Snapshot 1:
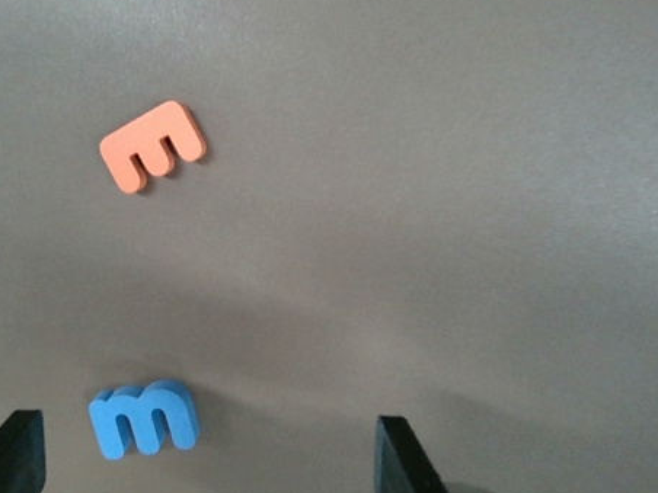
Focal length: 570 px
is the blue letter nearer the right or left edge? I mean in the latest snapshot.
Left
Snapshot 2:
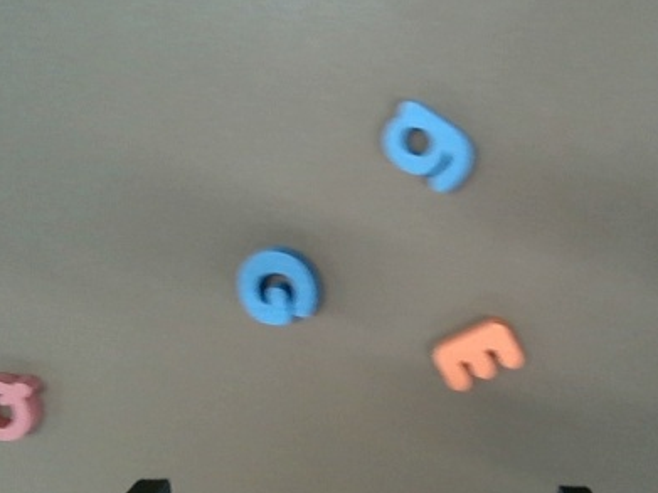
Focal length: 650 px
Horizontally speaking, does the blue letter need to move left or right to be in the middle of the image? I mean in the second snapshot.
Left
